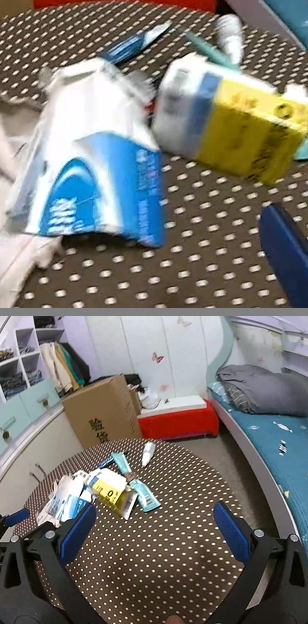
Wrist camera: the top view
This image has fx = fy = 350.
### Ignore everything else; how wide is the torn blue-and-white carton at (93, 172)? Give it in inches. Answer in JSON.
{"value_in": 3.3}

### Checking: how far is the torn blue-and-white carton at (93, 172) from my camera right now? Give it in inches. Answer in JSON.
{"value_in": 7.5}

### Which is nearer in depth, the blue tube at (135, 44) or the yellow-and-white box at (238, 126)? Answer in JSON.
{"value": "yellow-and-white box"}

